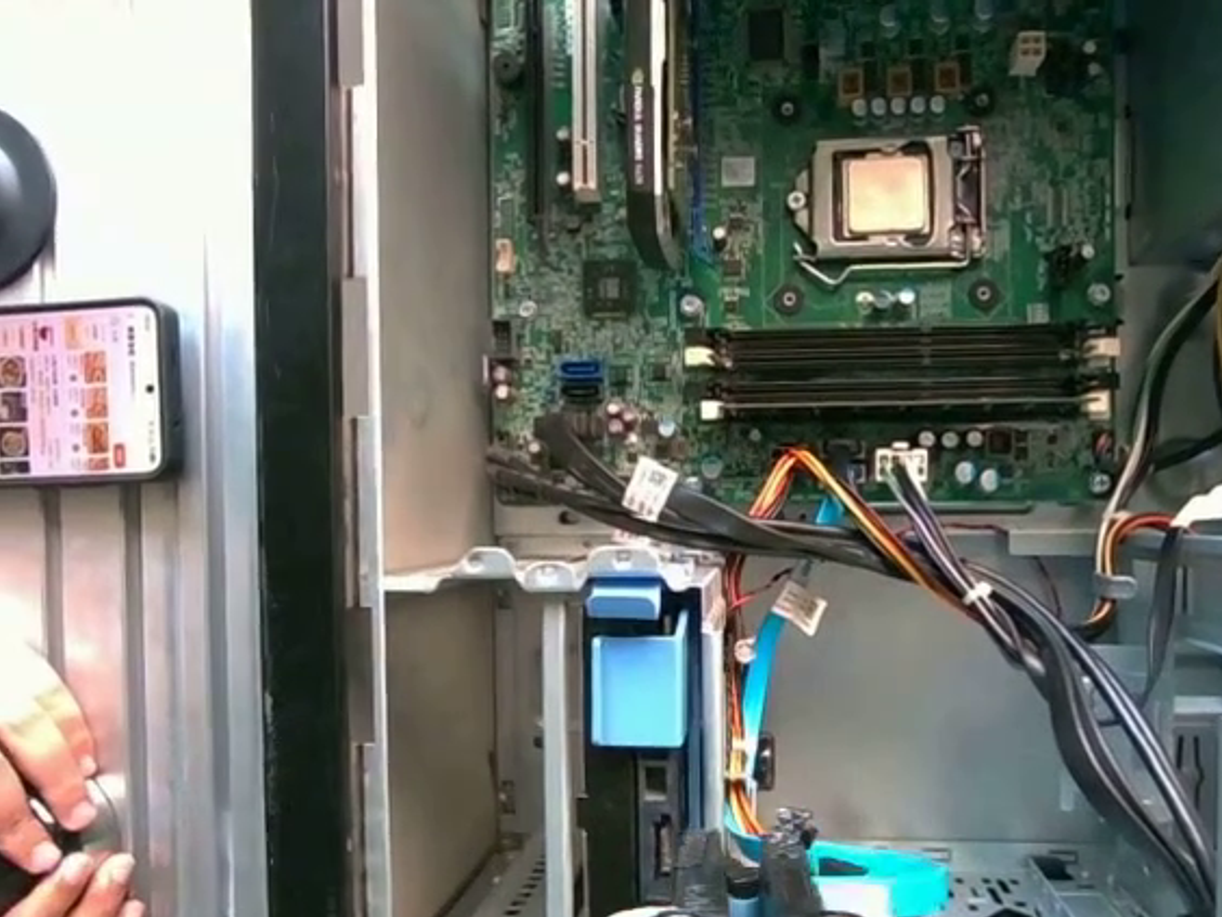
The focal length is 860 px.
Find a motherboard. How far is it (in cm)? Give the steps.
Position in the image: (791, 222)
Edge pixels: (492, 254), (1116, 254)
Size in the image = 1116 - 492 = 624 px
Real size ≈ 24.1 cm
Depth = focal length * real size / size in the image = 860 * 24.1 / 624 = 33.2 cm
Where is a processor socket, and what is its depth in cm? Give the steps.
Position in the image: (889, 200)
Edge pixels: (789, 204), (982, 196)
Size in the image = sqrt((982 - 789)^2 + (204 - 196)^2) = 193 px
Real size ≈ 7.4 cm
Depth = focal length * real size / size in the image = 860 * 7.4 / 193 = 33.0 cm
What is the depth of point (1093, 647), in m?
0.289
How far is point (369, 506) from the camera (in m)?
0.196
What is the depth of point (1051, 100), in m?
0.324
